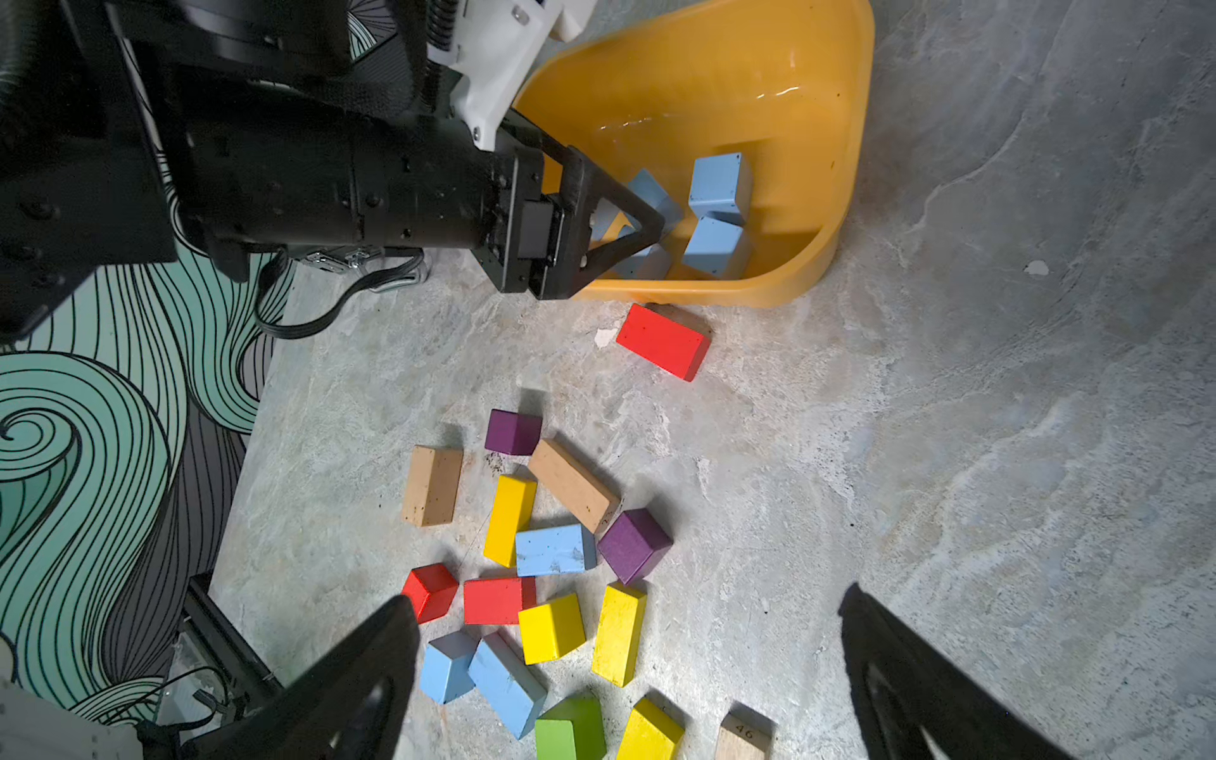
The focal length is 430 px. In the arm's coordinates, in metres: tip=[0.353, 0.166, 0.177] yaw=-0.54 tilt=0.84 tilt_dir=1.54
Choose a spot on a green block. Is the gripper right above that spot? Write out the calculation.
Green block: at (572, 724)
Going straight down, the gripper lands at: (766, 542)
Gap right in the picture ≈ -0.116 m
Gap up in the picture ≈ -0.102 m
Picture right, in the arm's axes = (cos(yaw), sin(yaw)) = (cos(-0.54), sin(-0.54)) = (0.858, -0.514)
Picture up, in the arm's axes = (-sin(yaw), cos(yaw)) = (0.514, 0.858)
Move = gap right · picture right + gap up · picture up = -0.116 · (0.858, -0.514) + (-0.102) · (0.514, 0.858) = (-0.152, -0.028) m
Goal = tip + move = (0.353, 0.166) + (-0.152, -0.028) = (0.201, 0.138) m
Distance to move = √((-0.152)² + (-0.028)²) = 0.155 m
Lined up (within 0.02 m)? 0.155 ≥ 0.02, so no
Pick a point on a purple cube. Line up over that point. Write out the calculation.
Purple cube: at (635, 542)
Going straight down, the gripper lands at: (766, 542)
Gap right in the picture ≈ -0.070 m
Gap up in the picture ≈ -0.002 m
Picture right, in the arm's axes = (cos(yaw), sin(yaw)) = (cos(-0.54), sin(-0.54)) = (0.858, -0.514)
Picture up, in the arm's axes = (-sin(yaw), cos(yaw)) = (0.514, 0.858)
Move = gap right · picture right + gap up · picture up = -0.070 · (0.858, -0.514) + (-0.002) · (0.514, 0.858) = (-0.061, 0.034) m
Goal = tip + move = (0.353, 0.166) + (-0.061, 0.034) = (0.292, 0.200) m
Distance to move = √((-0.061)² + 0.034²) = 0.070 m
Lined up to begin with (within 0.02 m)? 0.070 ≥ 0.02, so no
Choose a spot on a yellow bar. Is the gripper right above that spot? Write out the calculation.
Yellow bar: at (618, 634)
Going straight down, the gripper lands at: (766, 542)
Gap right in the picture ≈ -0.091 m
Gap up in the picture ≈ -0.056 m
Picture right, in the arm's axes = (cos(yaw), sin(yaw)) = (cos(-0.54), sin(-0.54)) = (0.858, -0.514)
Picture up, in the arm's axes = (-sin(yaw), cos(yaw)) = (0.514, 0.858)
Move = gap right · picture right + gap up · picture up = -0.091 · (0.858, -0.514) + (-0.056) · (0.514, 0.858) = (-0.107, -0.001) m
Goal = tip + move = (0.353, 0.166) + (-0.107, -0.001) = (0.246, 0.165) m
Distance to move = √((-0.107)² + (-0.001)²) = 0.107 m
Lined up (within 0.02 m)? 0.107 ≥ 0.02, so no
